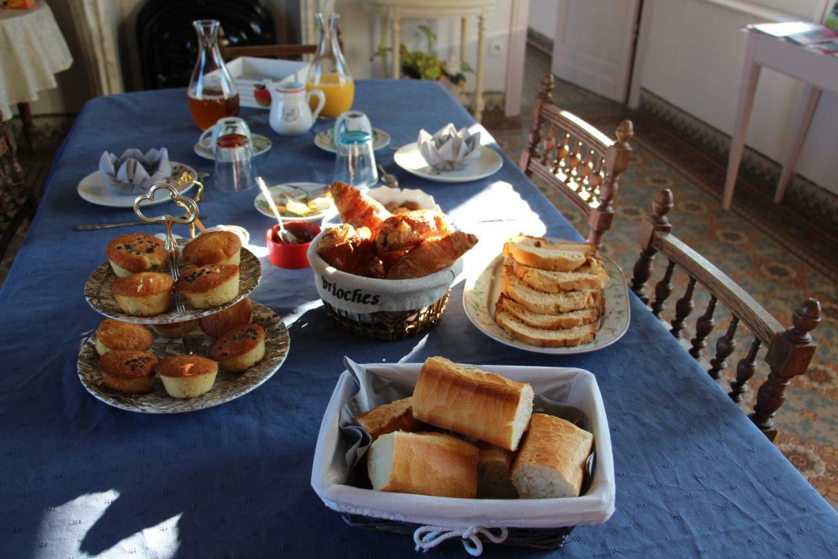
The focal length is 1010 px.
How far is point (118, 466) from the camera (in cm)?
115.1
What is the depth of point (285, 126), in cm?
196.9
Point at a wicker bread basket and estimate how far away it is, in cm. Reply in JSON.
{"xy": [382, 299], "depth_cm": 128.3}
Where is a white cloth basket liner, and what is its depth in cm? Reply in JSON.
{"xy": [470, 507], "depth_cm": 98.2}
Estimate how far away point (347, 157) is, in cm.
172.9
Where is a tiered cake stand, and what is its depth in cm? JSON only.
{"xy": [180, 314], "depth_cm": 117.2}
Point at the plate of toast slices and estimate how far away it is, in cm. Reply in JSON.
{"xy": [550, 297], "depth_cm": 137.4}
